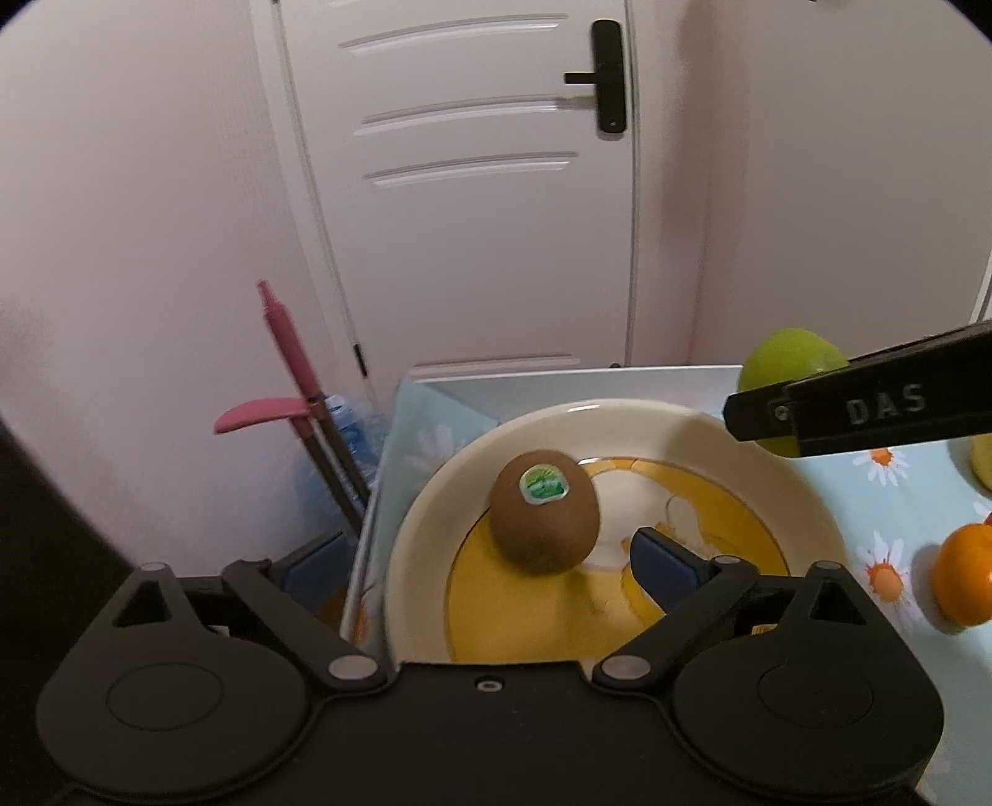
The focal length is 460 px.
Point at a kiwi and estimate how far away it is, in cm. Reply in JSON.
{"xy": [545, 509], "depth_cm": 18.8}
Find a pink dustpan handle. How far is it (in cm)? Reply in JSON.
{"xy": [297, 366], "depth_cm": 37.4}
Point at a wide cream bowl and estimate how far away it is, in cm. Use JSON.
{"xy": [690, 439], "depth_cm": 23.3}
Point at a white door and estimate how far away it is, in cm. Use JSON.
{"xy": [472, 204], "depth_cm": 100.4}
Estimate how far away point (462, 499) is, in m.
0.22
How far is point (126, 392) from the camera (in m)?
0.50
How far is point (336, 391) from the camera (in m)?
1.28
